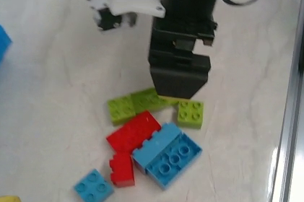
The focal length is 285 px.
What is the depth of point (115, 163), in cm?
31.9
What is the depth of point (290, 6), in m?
0.489
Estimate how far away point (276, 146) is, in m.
0.362
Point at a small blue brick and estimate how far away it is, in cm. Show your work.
Position in the image: (93, 188)
Edge pixels: (83, 178), (105, 200)
Size in pixels = √((105 − 83)² + (200 − 178)²) = 31 px
True size ≈ 3.5 cm
Distance = focal length × true size ÷ size in pixels = 285 × 3.5 ÷ 31 = 32.2 cm
